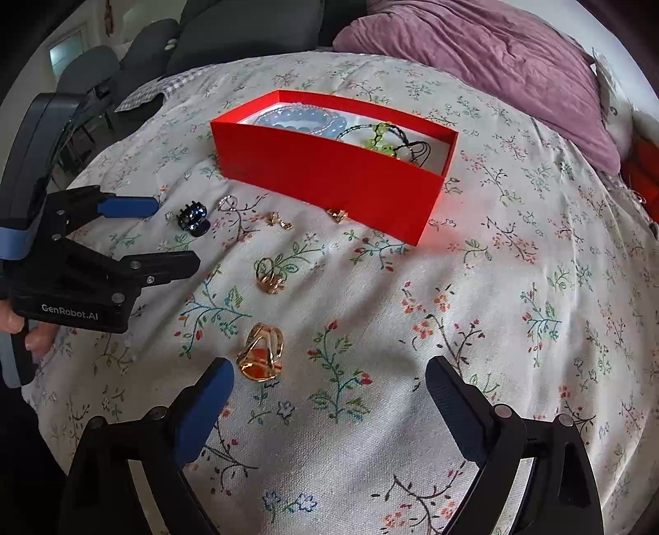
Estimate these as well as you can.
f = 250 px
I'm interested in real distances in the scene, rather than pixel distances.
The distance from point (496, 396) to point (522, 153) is 0.326 metres.
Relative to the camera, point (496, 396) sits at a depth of 0.109 metres.
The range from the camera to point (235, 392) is 0.115 metres.
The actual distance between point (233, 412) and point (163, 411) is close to 0.049 metres.
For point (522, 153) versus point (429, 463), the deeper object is point (522, 153).
